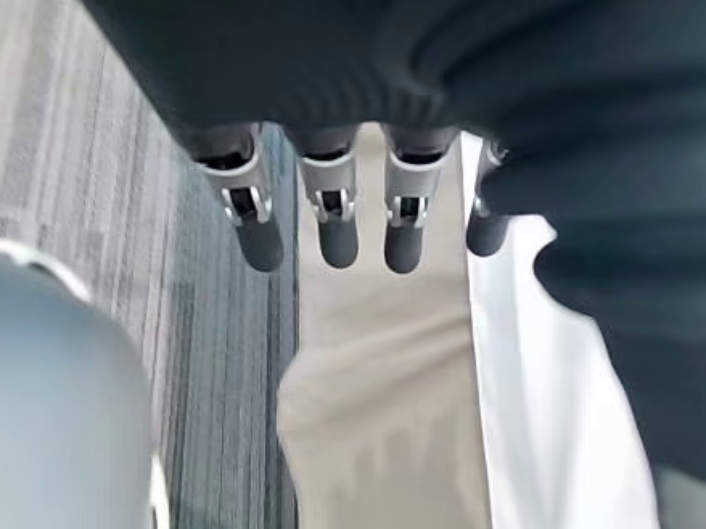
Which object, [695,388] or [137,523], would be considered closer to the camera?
[695,388]

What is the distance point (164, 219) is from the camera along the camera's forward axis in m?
0.654

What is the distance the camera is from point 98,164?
64.3cm

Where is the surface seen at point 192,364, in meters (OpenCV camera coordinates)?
(-0.200, 0.125, 0.600)

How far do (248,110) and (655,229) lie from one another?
66 millimetres

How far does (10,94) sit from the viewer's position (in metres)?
0.633

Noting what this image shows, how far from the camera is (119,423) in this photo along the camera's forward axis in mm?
119

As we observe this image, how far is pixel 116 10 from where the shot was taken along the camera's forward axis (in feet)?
0.228

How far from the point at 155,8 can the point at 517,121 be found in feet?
0.168

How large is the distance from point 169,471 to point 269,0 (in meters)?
0.585

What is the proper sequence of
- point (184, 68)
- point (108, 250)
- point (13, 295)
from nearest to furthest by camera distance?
point (184, 68), point (13, 295), point (108, 250)

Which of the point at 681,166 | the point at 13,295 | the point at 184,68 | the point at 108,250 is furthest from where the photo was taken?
the point at 108,250

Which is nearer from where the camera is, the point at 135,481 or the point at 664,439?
the point at 664,439

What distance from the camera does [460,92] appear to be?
6.7 cm

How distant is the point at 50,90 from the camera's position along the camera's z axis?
654 millimetres

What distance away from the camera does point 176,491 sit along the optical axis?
0.540m

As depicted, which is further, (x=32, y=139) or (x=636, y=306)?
(x=32, y=139)

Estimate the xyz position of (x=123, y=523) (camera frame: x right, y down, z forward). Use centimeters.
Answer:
(-5.5, 6.2, 11.3)

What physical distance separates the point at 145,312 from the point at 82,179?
192 mm

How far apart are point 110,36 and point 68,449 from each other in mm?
80

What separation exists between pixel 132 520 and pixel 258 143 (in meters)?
0.099

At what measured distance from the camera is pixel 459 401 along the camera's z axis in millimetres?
484

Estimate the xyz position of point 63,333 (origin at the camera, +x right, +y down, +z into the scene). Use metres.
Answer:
(-0.067, 0.016, 0.112)
